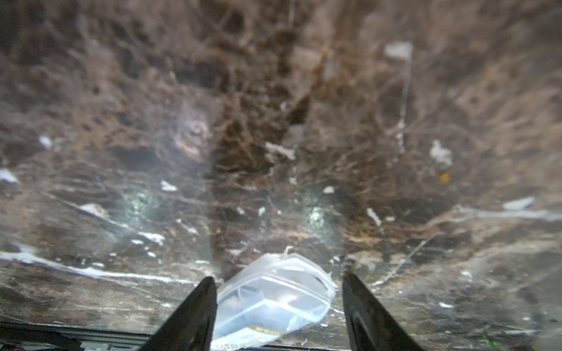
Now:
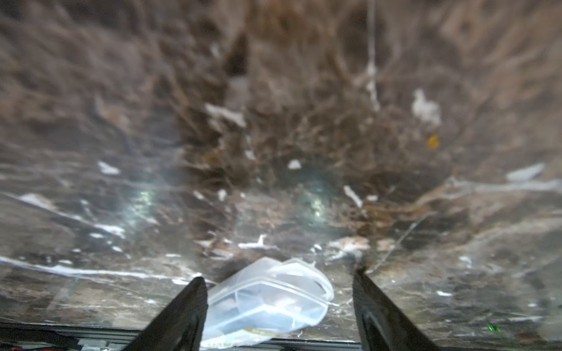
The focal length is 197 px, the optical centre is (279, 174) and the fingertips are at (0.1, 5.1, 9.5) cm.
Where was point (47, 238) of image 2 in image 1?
[90, 243]
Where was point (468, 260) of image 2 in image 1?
[469, 275]
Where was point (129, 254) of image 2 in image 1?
[161, 259]
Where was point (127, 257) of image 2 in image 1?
[159, 262]
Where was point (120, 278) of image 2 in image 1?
[145, 281]
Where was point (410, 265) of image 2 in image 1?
[417, 278]
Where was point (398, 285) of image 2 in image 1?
[404, 296]
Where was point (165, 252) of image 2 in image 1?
[196, 259]
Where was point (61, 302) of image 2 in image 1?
[78, 303]
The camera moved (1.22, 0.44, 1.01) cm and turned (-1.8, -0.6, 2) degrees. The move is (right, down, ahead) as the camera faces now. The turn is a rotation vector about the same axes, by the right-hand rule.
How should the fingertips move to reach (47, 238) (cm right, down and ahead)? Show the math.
Match in image 1: (90, 243)
Lens distortion: small
With the camera's turn undone = (90, 243) rotated by (1.8, 0.6, -2) degrees = (98, 242)
Disparity in x = 98 − 47 = 51 px
Pixels from centre = 98 − 279 = -181 px
Depth = (focal length × move right − pixels from centre × move ahead) ÷ disparity = (197 × 1.22 − (-181) × 1.01) ÷ 51 = (240.34 − (-182.81)) ÷ 51 = 423.15 ÷ 51 = 8.3 cm
Right of the camera ≈ -9.8 cm
Down from the camera ≈ 2.5 cm
From the fingertips = (right, down, depth) − fingertips = (-9.8, 2.5, 8.3) − (0.1, 5.1, 9.5) = (-9.9, -2.6, -1.2) cm
Between the fingers? no
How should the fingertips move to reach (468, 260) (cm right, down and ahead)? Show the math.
Match in image 1: (469, 275)
Lens distortion: small
With the camera's turn undone = (469, 275) rotated by (1.8, 0.6, -2) degrees = (473, 262)
Disparity in x = 473 − 468 = 5 px, too small to triangulate
Estimated depth ≈ 8.2 cm
Right of the camera ≈ 7.8 cm
Down from the camera ≈ 3.3 cm
From the fingertips = (right, down, depth) − fingertips = (7.8, 3.3, 8.2) − (0.1, 5.1, 9.5) = (7.7, -1.8, -1.3) cm
Between the fingers? no
